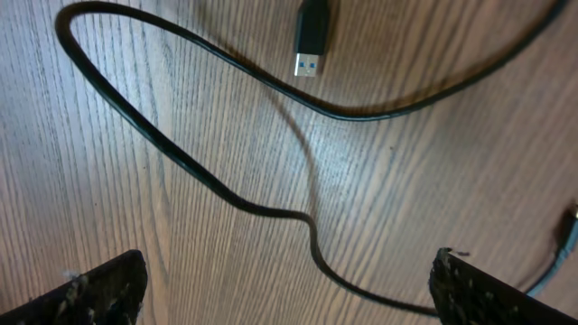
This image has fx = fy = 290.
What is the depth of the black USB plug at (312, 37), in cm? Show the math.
Physical size ≈ 1.5 cm
Edge pixels: (296, 36), (325, 39)
Size in the image = √((325 − 296)² + (39 − 36)²) = 29 px
Depth = focal length × physical size / size in the image = 290 × 1.5 / 29 = 15.0 cm
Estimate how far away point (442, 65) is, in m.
0.161
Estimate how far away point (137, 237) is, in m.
0.239
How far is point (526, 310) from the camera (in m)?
0.060
